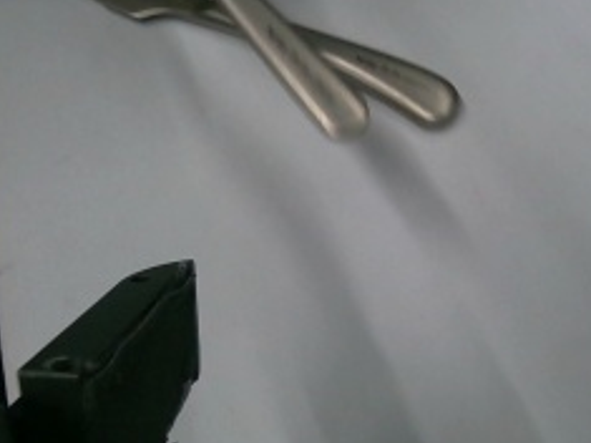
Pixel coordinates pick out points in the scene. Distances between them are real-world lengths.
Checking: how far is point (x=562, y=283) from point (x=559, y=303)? 0.6 cm
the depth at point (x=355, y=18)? 20.7 cm
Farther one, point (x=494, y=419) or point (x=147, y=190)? point (x=147, y=190)
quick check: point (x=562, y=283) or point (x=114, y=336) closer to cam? point (x=114, y=336)
